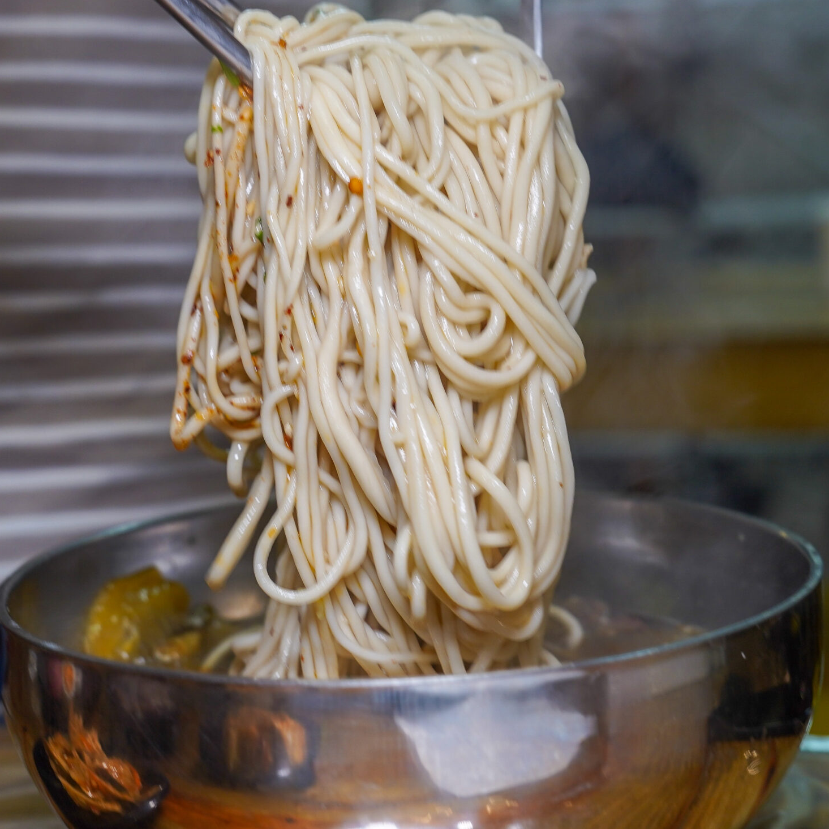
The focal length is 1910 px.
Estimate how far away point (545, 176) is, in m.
0.527
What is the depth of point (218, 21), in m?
0.515
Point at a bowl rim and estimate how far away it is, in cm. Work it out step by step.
Pixel: (404, 680)
Opposite edges: (5, 628), (816, 587)
Size in pixels = √((816 − 5)² + (628 − 587)²) = 812 px
Real size ≈ 18.5 cm
Distance from the camera = focal length × real size / size in pixels = 1910 × 18.5 / 812 = 43.5 cm
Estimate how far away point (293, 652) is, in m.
0.533
